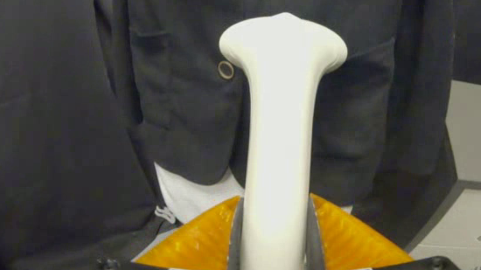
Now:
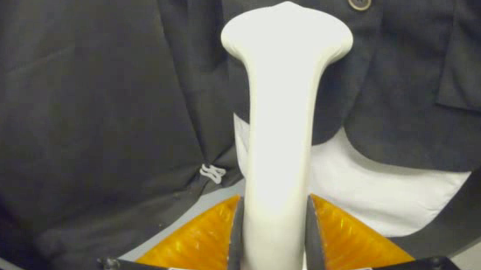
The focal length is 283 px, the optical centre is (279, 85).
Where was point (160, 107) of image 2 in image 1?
[111, 151]
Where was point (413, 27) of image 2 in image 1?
hidden
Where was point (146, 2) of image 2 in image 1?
[94, 52]
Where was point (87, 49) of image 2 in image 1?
[43, 95]
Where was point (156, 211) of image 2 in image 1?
[117, 248]
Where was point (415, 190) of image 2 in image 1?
hidden
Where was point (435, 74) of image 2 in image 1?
hidden
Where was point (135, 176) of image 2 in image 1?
[94, 215]
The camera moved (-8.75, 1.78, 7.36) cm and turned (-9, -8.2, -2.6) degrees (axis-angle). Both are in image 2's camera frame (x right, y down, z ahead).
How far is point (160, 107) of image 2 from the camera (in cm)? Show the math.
Same point in image 1: (111, 151)
Lens distortion: too large to triangulate
Estimated depth ≈ 105.6 cm
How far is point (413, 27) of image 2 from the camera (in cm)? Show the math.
Same point in image 1: hidden, so can't triangulate
Estimated depth ≈ 22.7 cm
